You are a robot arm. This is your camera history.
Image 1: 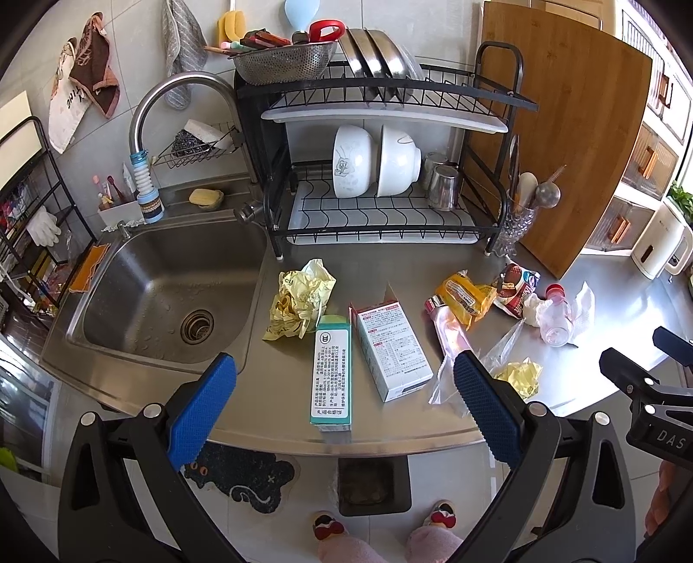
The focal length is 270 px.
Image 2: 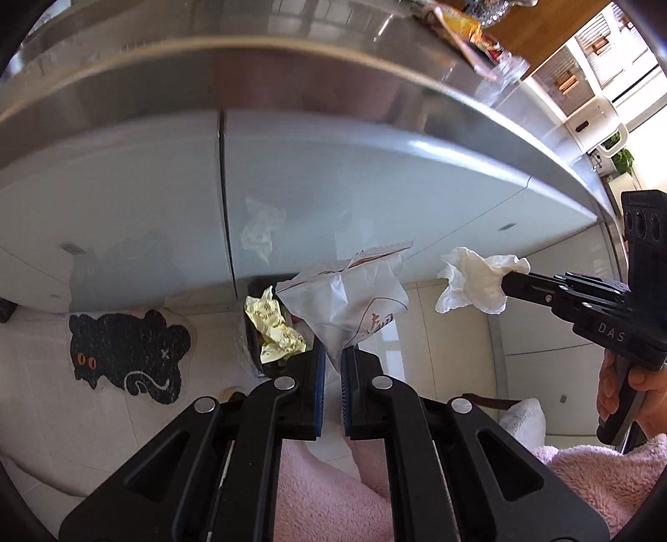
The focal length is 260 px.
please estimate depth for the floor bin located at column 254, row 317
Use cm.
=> around 43.3 cm
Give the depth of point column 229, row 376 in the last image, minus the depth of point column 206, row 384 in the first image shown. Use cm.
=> 63.8 cm
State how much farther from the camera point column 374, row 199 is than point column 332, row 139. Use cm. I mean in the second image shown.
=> around 10.4 cm
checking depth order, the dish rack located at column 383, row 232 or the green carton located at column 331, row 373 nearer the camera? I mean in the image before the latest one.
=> the green carton
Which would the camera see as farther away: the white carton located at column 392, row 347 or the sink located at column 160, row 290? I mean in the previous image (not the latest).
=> the sink
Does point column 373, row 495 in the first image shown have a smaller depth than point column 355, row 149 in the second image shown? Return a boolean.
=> false
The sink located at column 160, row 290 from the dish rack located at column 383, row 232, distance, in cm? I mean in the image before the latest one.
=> around 73.5 cm
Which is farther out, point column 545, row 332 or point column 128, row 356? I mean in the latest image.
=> point column 545, row 332
